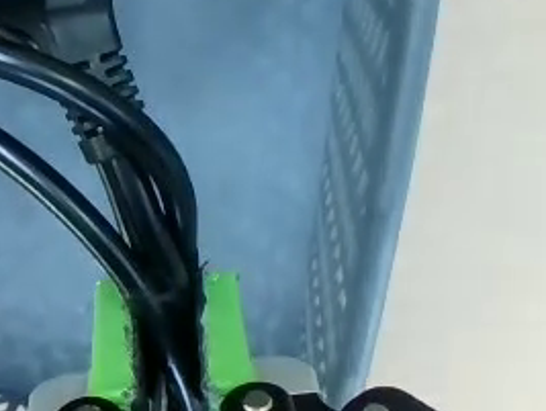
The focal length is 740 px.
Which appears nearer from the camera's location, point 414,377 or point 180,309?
point 180,309

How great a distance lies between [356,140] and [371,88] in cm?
2.2

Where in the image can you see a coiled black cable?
[152, 213]

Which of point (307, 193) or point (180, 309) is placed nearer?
point (180, 309)

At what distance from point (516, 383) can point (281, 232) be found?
14.4 centimetres

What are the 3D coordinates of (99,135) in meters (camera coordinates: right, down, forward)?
(-0.031, -0.012, 0.128)

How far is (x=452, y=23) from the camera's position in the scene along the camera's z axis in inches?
10.76

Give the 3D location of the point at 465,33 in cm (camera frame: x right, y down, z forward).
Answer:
(7.5, -6.5, 27.5)

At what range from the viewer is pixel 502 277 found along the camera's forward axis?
321 millimetres

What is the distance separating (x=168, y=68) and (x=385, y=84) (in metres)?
0.136

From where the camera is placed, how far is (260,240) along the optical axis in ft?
1.038

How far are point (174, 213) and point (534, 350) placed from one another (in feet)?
0.844

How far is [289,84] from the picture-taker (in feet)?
0.937

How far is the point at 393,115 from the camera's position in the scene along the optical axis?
0.163 meters

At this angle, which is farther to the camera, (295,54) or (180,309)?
(295,54)

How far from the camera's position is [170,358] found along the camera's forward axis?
0.461 feet

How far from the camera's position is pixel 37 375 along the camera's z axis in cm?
35.9

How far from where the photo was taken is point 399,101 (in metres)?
0.159
